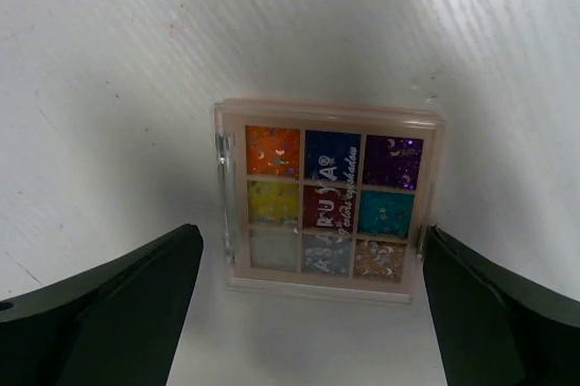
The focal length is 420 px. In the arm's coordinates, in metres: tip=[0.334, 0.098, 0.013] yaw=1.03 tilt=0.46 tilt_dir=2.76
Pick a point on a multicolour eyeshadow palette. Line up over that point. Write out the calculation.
Multicolour eyeshadow palette: at (327, 199)
Where the gripper would land: (309, 234)
Error right in the picture ~ 0.007 m
Error up in the picture ~ 0.016 m
Picture right, in the arm's axes = (cos(yaw), sin(yaw)) = (cos(1.03), sin(1.03)) = (0.515, 0.857)
Picture up, in the arm's axes = (-sin(yaw), cos(yaw)) = (-0.857, 0.515)
Move = error right * picture right + error up * picture up = 0.007 * (0.515, 0.857) + 0.016 * (-0.857, 0.515) = (-0.010, 0.014) m
Target = tip + move = (0.334, 0.098) + (-0.010, 0.014) = (0.324, 0.112) m
Distance to move = sqrt((-0.010)**2 + 0.014**2) = 0.017 m
Already lined up (within 0.02 m)? 0.017 < 0.02, so yes
